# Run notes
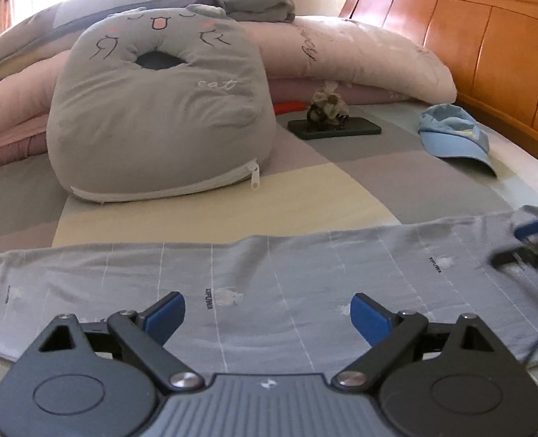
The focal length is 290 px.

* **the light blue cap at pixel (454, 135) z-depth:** 42.0 cm
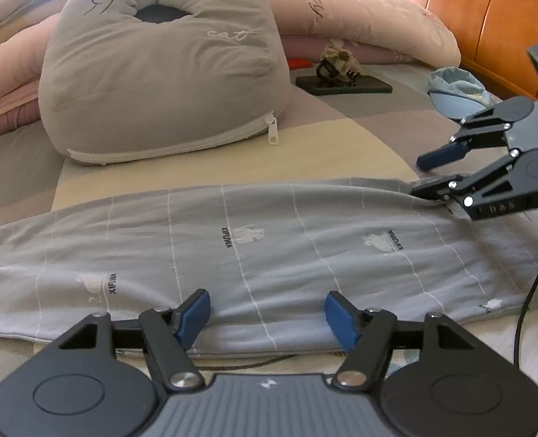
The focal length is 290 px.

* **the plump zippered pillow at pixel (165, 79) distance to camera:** 23.6 cm
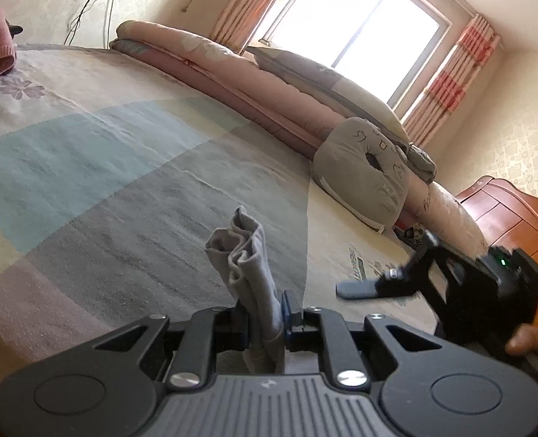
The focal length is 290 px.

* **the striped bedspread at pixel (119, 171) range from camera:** 29.9 cm
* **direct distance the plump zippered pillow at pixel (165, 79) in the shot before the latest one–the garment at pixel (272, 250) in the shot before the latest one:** 19.1 cm
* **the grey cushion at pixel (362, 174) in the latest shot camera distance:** 73.1 cm
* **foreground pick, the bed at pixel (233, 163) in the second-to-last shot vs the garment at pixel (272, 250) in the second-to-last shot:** the garment
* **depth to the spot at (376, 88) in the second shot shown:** 41.6 cm
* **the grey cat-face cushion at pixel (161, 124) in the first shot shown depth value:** 27.6 cm
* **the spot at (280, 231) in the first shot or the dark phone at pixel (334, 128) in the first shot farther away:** the dark phone at pixel (334, 128) in the first shot
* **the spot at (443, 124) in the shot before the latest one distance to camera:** 35.9 cm
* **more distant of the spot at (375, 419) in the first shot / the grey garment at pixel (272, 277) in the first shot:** the grey garment at pixel (272, 277) in the first shot
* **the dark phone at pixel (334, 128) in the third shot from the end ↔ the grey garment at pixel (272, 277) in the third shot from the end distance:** 32.3 cm
